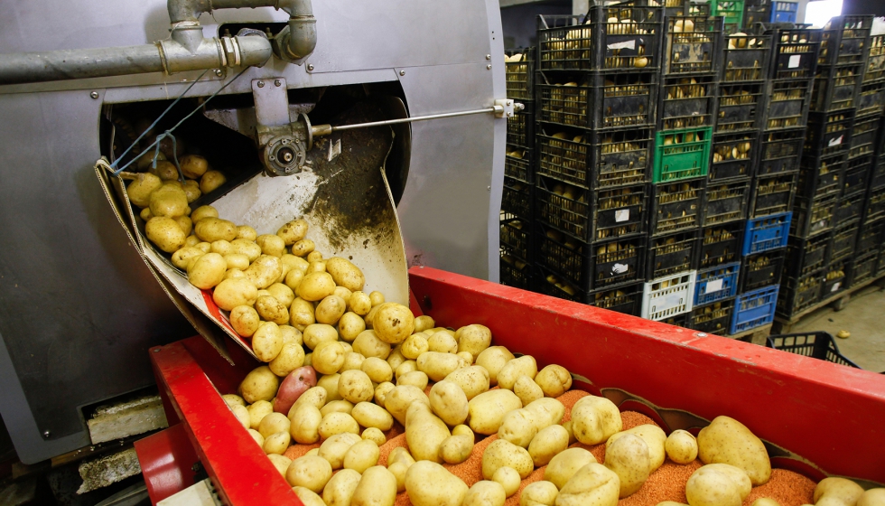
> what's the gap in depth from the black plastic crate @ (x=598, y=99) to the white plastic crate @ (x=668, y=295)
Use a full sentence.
From the viewpoint, the white plastic crate @ (x=668, y=295) is farther than the black plastic crate @ (x=598, y=99) by approximately 49 cm.
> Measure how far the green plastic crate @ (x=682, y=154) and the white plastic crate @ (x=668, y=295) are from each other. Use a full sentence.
A straight line from the green plastic crate @ (x=682, y=154) to the white plastic crate @ (x=668, y=295) would be 77 cm long.
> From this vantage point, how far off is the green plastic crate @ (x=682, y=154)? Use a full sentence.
The green plastic crate @ (x=682, y=154) sits 338 cm from the camera.
